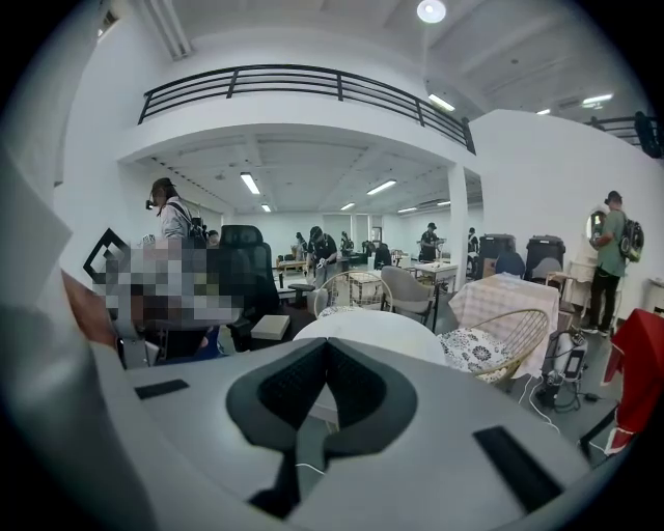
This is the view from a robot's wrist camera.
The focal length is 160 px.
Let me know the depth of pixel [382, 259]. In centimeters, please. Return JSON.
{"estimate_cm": 390.2}
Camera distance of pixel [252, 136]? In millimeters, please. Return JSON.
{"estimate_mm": 1638}
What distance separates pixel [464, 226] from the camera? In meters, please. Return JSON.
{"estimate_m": 2.302}
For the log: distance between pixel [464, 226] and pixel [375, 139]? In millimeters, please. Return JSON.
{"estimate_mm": 2146}
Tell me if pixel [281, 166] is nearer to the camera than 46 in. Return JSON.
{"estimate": false}
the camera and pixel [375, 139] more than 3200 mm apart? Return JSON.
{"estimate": false}
